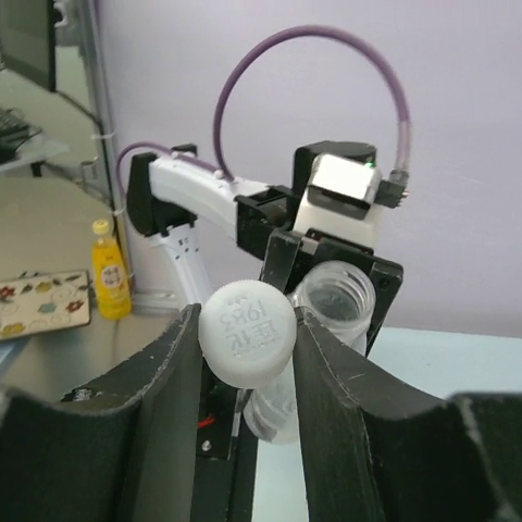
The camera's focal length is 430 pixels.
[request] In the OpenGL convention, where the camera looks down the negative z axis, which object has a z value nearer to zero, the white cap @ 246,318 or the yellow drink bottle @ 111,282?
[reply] the white cap
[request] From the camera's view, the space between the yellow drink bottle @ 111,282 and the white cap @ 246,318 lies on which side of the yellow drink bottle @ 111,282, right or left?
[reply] right
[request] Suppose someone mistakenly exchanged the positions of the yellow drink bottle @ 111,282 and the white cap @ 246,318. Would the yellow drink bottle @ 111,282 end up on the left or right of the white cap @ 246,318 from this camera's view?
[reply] right
